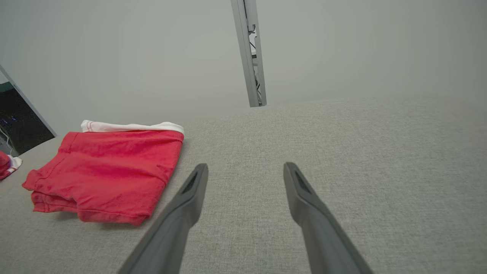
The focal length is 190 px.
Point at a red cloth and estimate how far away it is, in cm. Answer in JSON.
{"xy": [102, 181], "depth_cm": 21.5}
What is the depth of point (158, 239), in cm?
6.3
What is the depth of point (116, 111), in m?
0.79
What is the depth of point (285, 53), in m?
0.60
